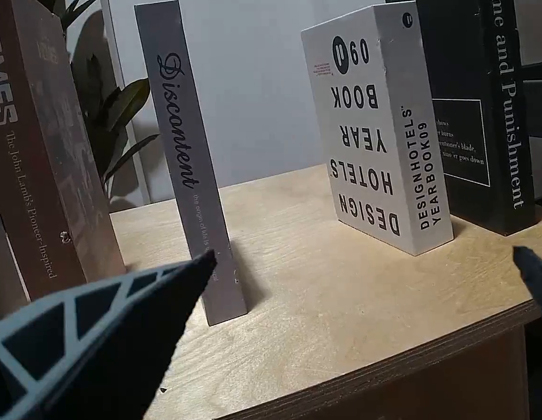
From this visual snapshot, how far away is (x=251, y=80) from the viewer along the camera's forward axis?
72.71 inches

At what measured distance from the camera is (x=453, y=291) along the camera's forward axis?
0.327m

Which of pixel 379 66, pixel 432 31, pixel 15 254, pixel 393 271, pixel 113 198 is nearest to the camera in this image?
pixel 15 254

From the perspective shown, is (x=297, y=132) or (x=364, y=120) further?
(x=297, y=132)

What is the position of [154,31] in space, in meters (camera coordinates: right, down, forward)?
(-0.084, -0.121, 0.317)

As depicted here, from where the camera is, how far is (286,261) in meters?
0.458

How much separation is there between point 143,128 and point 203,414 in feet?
5.480

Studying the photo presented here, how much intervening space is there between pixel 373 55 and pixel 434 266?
0.183m

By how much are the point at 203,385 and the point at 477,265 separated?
0.219 meters

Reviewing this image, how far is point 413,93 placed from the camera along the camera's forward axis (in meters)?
0.369

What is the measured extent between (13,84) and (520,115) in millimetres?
392

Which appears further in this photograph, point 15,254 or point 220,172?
point 220,172

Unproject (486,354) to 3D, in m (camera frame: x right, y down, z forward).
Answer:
(0.211, 0.152, 0.444)

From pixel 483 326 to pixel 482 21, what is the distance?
244 mm

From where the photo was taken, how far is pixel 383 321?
1.036 feet

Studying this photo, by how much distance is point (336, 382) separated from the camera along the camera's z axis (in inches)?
10.87

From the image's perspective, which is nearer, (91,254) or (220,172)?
(91,254)

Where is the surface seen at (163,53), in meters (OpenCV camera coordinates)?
(-0.078, -0.107, 0.321)

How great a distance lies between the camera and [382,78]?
360 mm

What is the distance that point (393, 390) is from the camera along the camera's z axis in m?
0.637

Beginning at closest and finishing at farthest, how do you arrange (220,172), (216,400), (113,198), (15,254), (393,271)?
(216,400) → (15,254) → (393,271) → (113,198) → (220,172)

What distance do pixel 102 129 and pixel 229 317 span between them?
132.1cm

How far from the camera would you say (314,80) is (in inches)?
18.83
